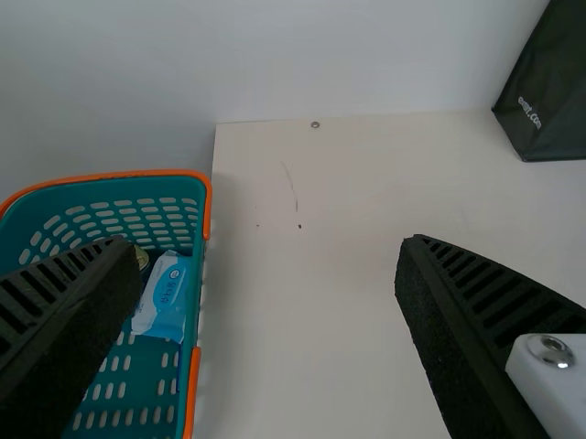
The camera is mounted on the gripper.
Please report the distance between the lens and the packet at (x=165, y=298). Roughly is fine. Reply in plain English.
The photo places the packet at (x=165, y=298) at a depth of 53 centimeters.

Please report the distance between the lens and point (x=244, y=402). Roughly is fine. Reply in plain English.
The photo places point (x=244, y=402) at a depth of 37 centimeters.

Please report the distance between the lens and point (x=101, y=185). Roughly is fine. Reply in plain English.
The photo places point (x=101, y=185) at a depth of 49 centimeters.

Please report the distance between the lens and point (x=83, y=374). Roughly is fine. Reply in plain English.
The photo places point (x=83, y=374) at a depth of 8 centimeters.

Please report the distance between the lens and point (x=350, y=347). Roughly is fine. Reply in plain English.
The photo places point (x=350, y=347) at a depth of 40 centimeters.

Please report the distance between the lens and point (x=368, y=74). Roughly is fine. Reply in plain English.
The photo places point (x=368, y=74) at a depth of 55 centimeters.

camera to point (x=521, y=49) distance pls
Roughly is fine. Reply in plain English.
Looking through the camera, point (x=521, y=49) is about 54 centimeters away.

